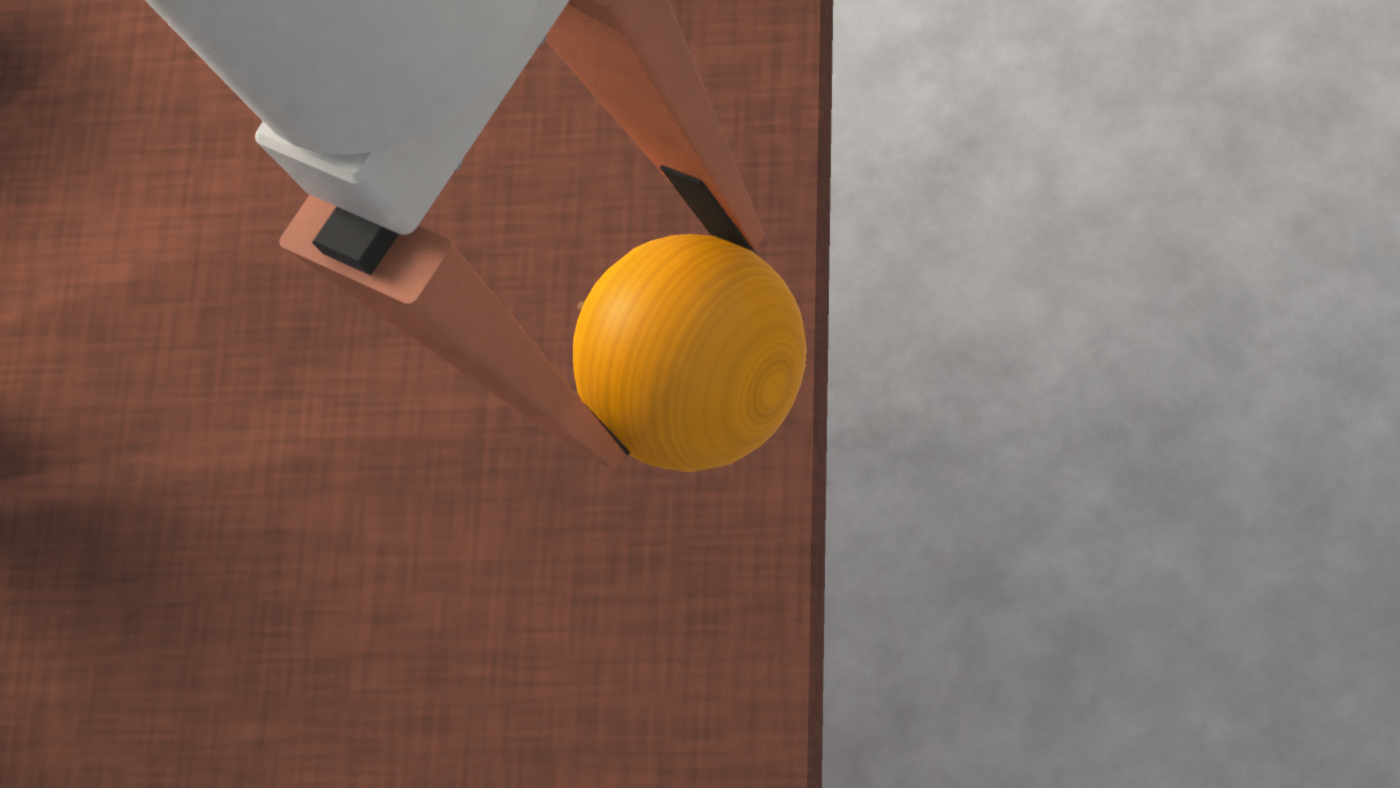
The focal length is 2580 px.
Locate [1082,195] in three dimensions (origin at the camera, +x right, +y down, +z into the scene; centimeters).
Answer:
(27.9, -14.5, 188.4)

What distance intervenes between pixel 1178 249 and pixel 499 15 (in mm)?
1392

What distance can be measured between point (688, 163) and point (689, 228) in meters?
0.378

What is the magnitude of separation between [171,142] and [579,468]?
0.765ft

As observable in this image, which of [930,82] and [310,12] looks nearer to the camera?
[310,12]

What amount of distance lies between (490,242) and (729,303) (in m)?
0.397

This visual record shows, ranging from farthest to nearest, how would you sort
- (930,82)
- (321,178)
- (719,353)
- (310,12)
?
(930,82) → (719,353) → (321,178) → (310,12)

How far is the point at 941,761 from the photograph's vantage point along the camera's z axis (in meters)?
1.741

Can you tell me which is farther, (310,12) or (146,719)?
(146,719)

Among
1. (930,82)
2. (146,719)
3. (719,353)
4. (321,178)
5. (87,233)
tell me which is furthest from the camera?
(930,82)

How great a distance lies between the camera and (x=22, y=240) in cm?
105.9

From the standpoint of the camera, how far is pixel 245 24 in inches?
19.35

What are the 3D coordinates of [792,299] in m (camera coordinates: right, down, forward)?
(0.024, -0.024, 0.659)

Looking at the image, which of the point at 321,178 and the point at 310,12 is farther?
the point at 321,178

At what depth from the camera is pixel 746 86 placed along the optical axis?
1032 mm

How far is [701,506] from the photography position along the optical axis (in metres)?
0.967

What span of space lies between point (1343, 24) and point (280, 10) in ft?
5.030

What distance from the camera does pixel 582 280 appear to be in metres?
1.011

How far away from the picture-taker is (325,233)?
561mm

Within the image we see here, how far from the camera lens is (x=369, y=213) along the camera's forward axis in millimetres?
549

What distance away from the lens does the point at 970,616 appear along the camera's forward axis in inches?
69.94

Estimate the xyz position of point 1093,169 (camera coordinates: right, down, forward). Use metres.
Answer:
(0.288, -0.164, 1.891)
